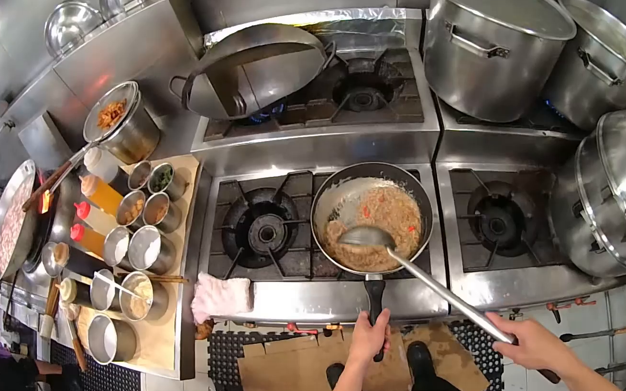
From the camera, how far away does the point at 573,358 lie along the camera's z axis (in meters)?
0.237

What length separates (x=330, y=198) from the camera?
763 millimetres

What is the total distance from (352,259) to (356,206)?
0.507ft

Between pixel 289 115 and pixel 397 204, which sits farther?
pixel 289 115

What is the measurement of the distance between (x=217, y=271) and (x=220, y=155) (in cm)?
37.4

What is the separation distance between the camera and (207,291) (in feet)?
2.399

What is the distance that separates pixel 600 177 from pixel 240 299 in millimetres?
909

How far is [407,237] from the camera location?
0.676 metres

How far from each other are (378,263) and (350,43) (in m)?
0.674

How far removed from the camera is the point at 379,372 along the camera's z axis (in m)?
1.065

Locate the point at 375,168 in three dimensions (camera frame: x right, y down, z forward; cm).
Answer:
(16.1, -7.2, 75.7)

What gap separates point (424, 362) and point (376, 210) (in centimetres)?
85.5

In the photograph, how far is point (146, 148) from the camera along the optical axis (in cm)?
91.7

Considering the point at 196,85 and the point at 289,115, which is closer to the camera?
the point at 289,115

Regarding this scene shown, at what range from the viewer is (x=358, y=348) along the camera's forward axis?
468mm

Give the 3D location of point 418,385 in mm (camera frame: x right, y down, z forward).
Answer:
(433, 803, 1010)

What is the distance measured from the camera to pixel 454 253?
682 mm

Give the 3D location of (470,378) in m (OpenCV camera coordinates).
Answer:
(0.718, 0.844, 1.039)

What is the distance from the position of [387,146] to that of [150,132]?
836mm

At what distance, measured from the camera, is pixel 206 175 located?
0.894 m
